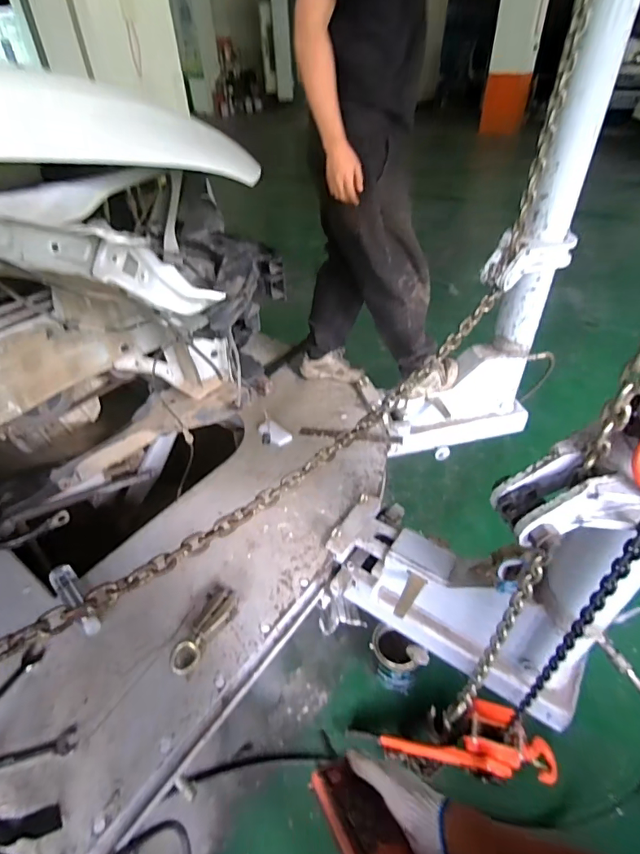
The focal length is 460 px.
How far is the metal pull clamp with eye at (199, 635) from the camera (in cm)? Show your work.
Edges: (231, 588), (176, 674)
True size ≈ 23.3 cm
Size in pixels = √((231 − 176)² + (674 − 588)²) = 102 px
Distance from the camera = focal length × true size / size in pixels = 460 × 23.3 / 102 = 105.1 cm
